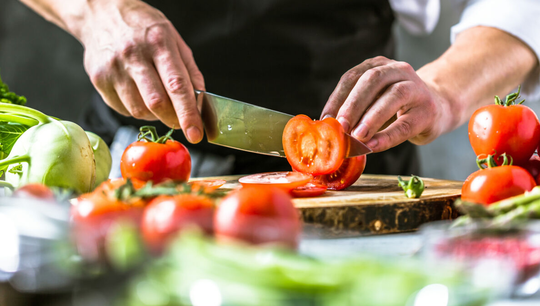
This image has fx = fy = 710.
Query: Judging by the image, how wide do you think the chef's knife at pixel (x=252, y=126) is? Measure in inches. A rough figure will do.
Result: Around 2 in, I'd say.
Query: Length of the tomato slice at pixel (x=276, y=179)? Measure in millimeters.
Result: 77 mm.
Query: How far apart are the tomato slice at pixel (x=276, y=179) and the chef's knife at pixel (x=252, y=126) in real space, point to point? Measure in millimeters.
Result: Around 109 mm, point to point.
